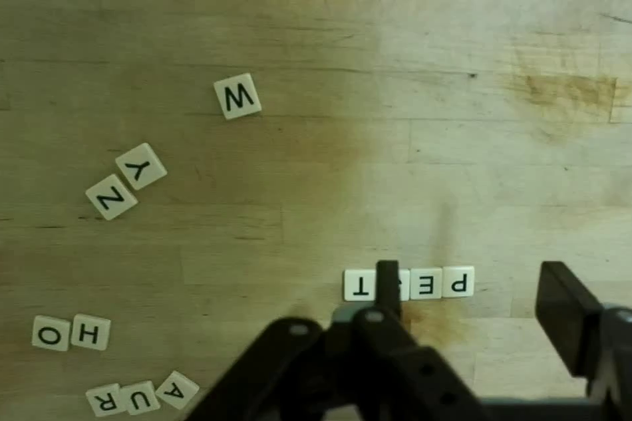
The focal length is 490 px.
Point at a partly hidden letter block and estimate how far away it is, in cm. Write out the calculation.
Pixel: (140, 165)
Endpoints: (131, 150), (151, 183)
Span in pixels = √((151 - 131)² + (183 - 150)²) = 39 px
True span ≈ 1.9 cm
Distance = focal length × true span / span in pixels = 490 × 1.9 / 39 = 23.9 cm
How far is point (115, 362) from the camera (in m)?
0.286
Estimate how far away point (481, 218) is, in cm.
27.7
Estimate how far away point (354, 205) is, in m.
0.269
